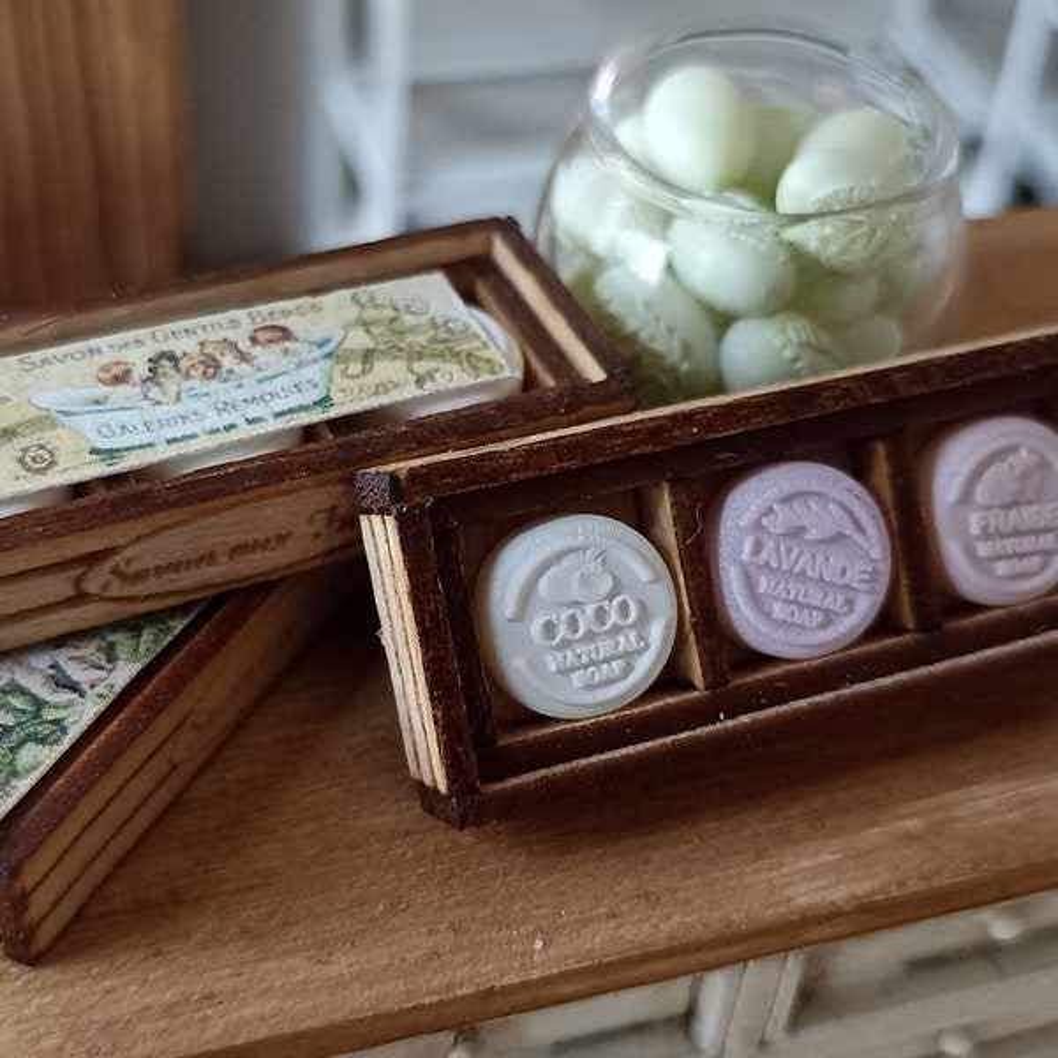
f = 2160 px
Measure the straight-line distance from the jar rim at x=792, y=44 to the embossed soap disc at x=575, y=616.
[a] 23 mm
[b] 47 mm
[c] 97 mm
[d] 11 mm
b
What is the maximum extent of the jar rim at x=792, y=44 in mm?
22 mm.
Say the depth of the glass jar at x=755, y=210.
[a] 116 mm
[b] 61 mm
a
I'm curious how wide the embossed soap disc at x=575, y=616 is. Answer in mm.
10 mm.
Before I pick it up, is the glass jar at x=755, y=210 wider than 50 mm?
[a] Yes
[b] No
b
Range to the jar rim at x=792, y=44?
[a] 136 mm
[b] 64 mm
a
